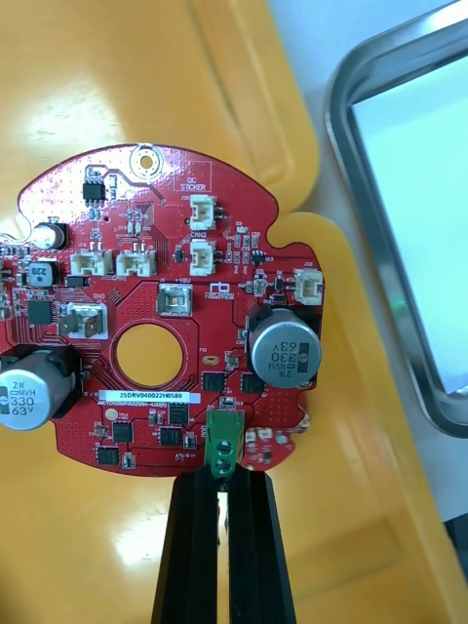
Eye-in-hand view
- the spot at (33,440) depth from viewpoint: 10 in.
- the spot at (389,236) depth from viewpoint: 10 in.
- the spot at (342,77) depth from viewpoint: 8 in.
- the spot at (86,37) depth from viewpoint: 9 in.
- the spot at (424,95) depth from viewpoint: 9 in.
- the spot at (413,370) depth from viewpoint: 10 in.
